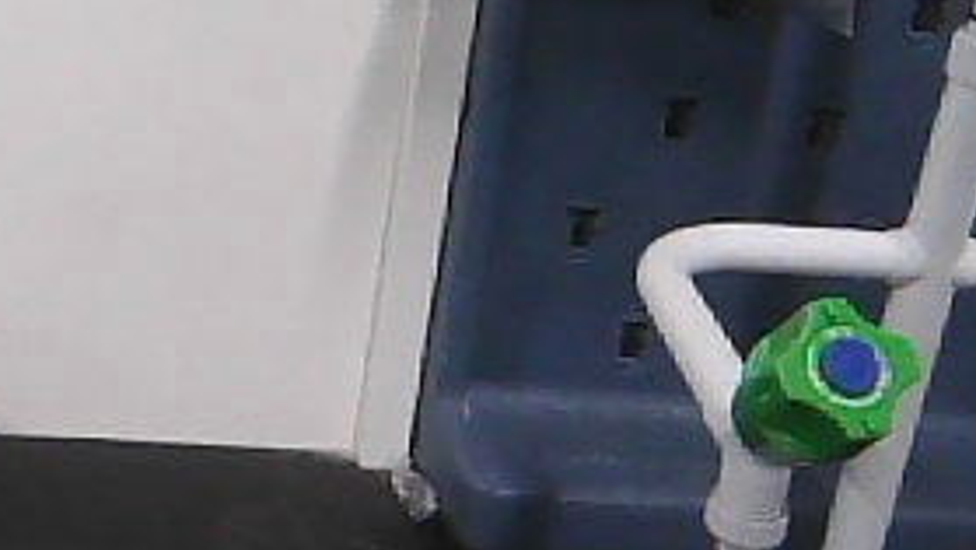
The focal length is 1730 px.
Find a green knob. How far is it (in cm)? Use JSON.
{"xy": [827, 373], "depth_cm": 47.9}
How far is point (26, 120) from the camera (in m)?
0.798
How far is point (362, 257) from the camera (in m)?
0.835
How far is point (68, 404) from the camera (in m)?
0.858
